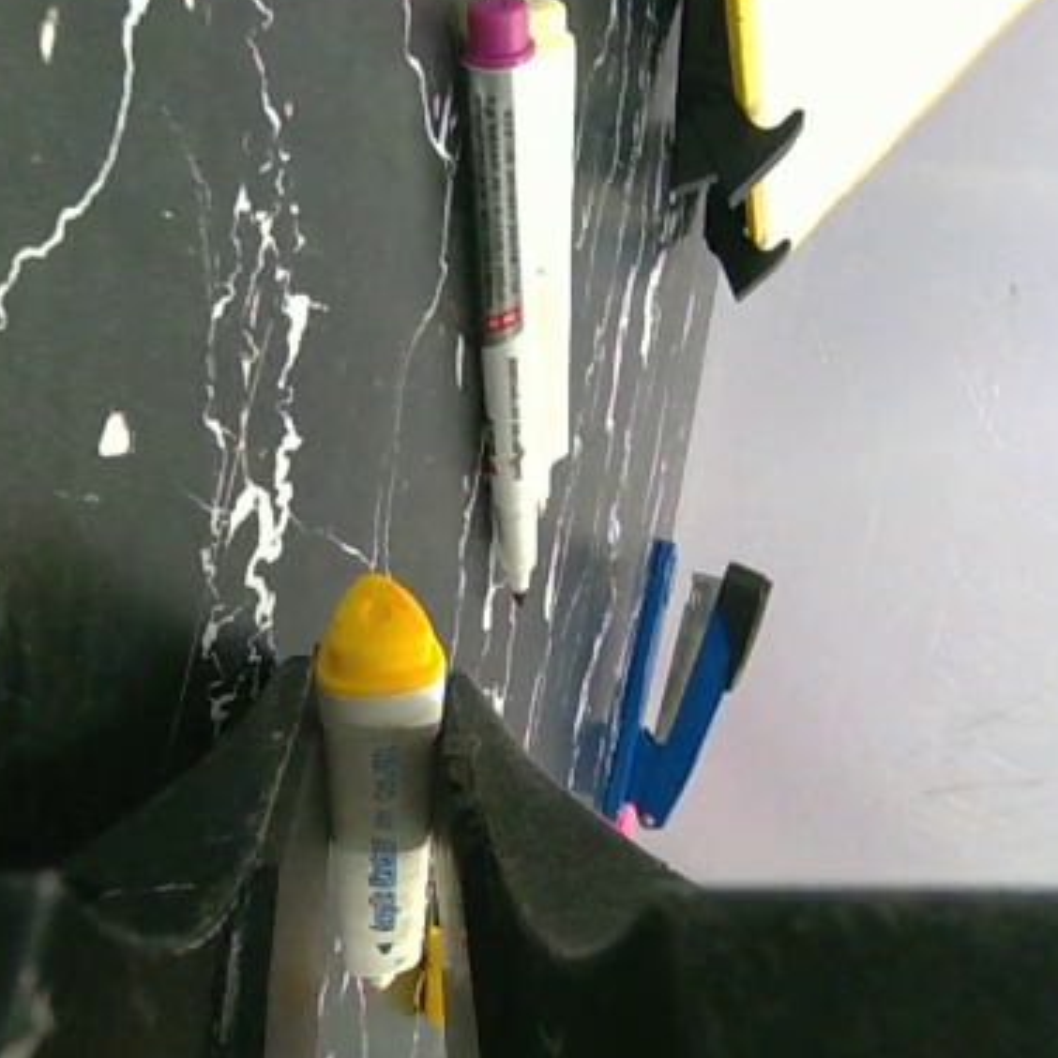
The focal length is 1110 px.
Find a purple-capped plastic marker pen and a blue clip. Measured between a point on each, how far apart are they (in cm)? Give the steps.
Purple-capped plastic marker pen: pixel (499, 23), depth: about 15.8 cm
Blue clip: pixel (724, 614), depth: about 57.2 cm
Difference across the image: about 19.0 cm
Depth difference = 57.2 - 15.8 = 41.4 cm
Total distance = sqrt(difference across the image^2 + depth difference^2) = sqrt(19.0^2 + 41.4^2) = 45.6 cm
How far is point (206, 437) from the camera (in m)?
0.116
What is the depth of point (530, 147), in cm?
17.2
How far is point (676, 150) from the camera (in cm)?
33.0
